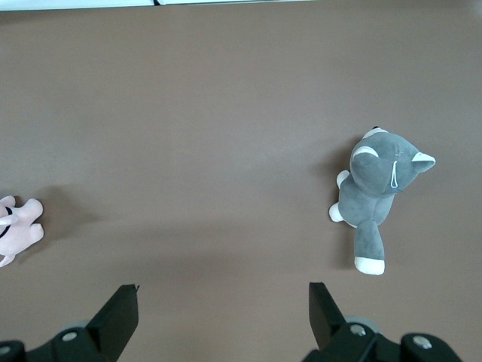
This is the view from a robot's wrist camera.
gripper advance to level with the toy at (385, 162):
333 mm
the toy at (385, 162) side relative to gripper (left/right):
right
